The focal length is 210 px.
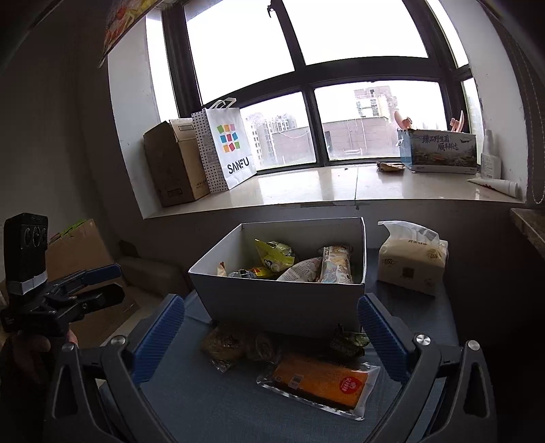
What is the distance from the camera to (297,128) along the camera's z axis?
97.3 cm

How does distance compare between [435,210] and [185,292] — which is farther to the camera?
[185,292]

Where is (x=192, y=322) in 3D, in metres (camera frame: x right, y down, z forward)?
(-0.159, 0.183, 0.395)

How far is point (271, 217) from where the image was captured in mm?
584

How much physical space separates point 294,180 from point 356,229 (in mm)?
441

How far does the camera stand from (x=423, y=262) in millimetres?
289

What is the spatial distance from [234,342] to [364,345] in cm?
20.2

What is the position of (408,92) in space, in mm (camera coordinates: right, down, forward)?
(659, -673, 641)

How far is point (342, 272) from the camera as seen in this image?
321 millimetres

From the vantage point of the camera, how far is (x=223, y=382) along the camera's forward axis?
259mm

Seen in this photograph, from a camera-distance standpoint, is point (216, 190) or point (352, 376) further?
point (216, 190)

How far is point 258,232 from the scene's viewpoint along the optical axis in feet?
1.65

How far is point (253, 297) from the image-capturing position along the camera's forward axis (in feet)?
1.01

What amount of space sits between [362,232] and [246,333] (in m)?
0.28

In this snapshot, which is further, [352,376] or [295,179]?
[295,179]

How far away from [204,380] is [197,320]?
151 mm

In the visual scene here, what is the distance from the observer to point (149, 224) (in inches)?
34.51
